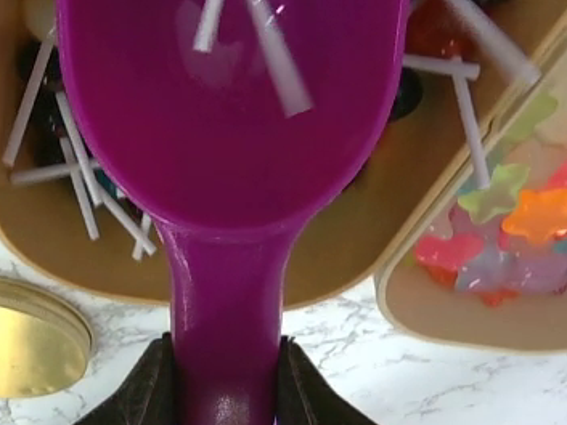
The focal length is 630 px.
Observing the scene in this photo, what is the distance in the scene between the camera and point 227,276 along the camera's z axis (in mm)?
118

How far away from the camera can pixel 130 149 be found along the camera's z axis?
111mm

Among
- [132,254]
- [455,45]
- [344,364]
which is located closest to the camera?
[455,45]

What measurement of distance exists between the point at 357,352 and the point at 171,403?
0.641 feet

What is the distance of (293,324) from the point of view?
0.27 meters

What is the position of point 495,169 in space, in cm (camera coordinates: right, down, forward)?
(6.0, -1.2, 18.4)

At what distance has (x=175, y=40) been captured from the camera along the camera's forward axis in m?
0.12

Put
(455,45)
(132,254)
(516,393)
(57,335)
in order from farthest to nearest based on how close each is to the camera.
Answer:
(516,393) → (57,335) → (132,254) → (455,45)

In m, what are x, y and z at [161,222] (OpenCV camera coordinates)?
(-0.022, 0.002, 0.112)

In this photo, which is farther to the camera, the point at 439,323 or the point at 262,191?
the point at 439,323

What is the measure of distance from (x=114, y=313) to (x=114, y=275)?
0.282ft

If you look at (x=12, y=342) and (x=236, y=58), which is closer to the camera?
(x=236, y=58)

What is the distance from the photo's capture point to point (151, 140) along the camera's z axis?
0.369 feet

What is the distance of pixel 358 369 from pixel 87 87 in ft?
0.77

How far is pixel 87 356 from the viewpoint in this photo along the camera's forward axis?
262mm

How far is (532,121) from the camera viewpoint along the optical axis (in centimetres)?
18.0

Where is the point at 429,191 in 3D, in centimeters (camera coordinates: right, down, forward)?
(3.4, -0.5, 15.0)

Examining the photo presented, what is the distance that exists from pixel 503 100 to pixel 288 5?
4.9cm

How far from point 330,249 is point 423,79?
5.5 cm

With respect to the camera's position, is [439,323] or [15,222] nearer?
[15,222]

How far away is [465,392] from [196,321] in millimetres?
254

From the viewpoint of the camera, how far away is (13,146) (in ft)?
0.47

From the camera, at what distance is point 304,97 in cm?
11.6
